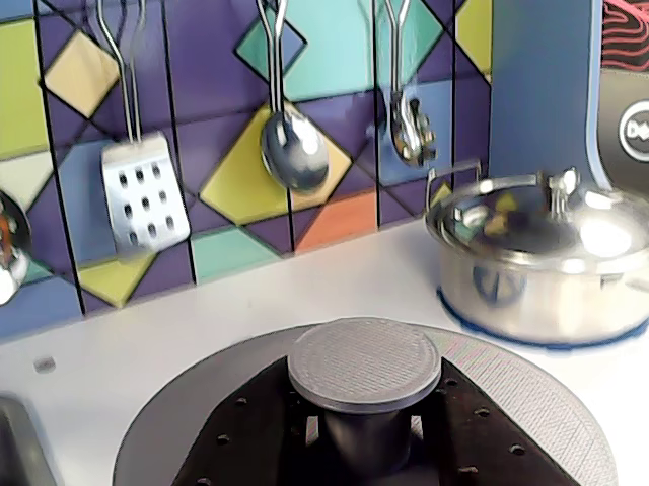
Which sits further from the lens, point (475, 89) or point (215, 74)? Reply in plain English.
That's point (475, 89).
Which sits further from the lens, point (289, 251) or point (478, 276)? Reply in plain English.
That's point (289, 251).
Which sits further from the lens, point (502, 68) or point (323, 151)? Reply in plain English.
That's point (502, 68).
